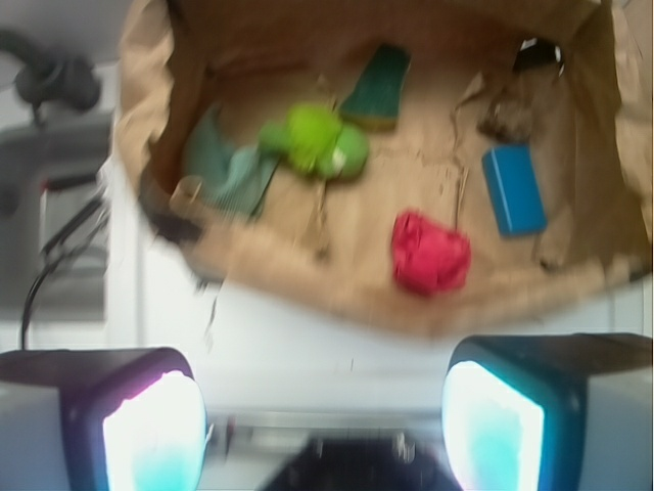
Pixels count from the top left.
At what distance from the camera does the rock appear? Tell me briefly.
The camera is 8.6 in from the rock.
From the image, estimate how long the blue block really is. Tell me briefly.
It comes to about 2.5 in.
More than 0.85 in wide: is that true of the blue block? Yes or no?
Yes
